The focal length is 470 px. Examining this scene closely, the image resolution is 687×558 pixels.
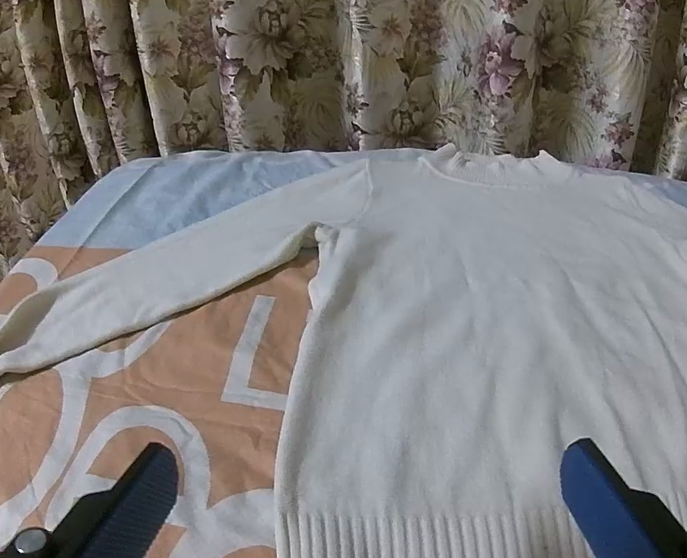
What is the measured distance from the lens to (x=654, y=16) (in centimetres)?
51.5

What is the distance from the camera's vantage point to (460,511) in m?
0.22

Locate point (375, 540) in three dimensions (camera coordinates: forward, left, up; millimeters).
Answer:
(206, -15, -130)

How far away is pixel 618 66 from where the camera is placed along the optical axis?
1.930 feet

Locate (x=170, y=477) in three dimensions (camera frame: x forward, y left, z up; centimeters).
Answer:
(10.5, 4.5, -5.0)

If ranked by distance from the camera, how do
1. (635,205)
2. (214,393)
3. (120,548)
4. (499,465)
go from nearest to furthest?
(120,548) < (499,465) < (214,393) < (635,205)

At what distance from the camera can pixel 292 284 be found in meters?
0.39

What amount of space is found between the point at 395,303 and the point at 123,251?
28.9 cm

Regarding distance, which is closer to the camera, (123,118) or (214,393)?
(214,393)

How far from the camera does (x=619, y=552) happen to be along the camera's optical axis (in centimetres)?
6.8

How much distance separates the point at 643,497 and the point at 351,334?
26.0 cm

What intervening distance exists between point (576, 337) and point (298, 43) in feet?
2.24

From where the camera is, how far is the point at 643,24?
1.722 feet

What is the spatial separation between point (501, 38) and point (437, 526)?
0.65 metres

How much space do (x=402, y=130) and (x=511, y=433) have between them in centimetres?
66.3

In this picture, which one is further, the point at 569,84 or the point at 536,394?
the point at 569,84

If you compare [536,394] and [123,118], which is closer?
[536,394]

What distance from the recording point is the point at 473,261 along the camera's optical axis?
0.39 m

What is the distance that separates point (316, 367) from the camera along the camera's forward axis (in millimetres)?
301

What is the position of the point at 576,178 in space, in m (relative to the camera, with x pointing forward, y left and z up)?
(0.512, -0.283, 0.127)

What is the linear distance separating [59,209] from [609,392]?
1.12m

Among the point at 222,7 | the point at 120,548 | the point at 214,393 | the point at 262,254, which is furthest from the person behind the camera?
the point at 222,7

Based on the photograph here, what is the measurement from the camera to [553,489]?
21.8 cm
